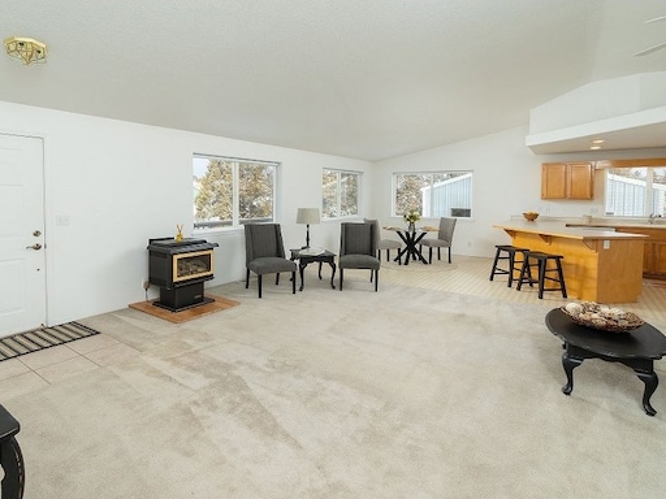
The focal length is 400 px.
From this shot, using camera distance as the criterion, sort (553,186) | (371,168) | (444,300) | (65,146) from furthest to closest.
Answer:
(371,168)
(553,186)
(444,300)
(65,146)

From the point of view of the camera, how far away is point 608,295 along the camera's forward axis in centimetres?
540

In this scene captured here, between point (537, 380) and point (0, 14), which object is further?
point (537, 380)

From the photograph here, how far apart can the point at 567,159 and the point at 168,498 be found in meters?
8.33

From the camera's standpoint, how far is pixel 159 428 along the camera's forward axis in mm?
2272

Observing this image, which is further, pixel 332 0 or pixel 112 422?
pixel 332 0

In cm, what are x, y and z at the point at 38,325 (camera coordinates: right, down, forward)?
(-297, 76, 388)

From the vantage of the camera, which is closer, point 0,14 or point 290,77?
point 0,14

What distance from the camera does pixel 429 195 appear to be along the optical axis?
31.4ft

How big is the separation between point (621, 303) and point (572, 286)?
0.56 m

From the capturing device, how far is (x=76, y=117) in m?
4.00

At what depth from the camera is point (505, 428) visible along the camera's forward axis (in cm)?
241

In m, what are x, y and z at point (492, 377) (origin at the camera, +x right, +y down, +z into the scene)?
(1.19, 0.96, 3.08)

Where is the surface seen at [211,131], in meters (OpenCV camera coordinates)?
(-1.67, -1.61, 5.39)

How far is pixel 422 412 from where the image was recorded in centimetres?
256

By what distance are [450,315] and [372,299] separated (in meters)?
1.03

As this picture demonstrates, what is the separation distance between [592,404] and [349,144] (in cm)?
589

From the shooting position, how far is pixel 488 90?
5.47 m

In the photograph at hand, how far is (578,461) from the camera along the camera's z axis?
6.99 ft

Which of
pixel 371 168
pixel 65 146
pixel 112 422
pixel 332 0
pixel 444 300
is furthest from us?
pixel 371 168

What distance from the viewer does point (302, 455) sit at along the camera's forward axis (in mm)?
2090

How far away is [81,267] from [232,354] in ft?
7.04

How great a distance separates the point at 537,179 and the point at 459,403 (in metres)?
6.73
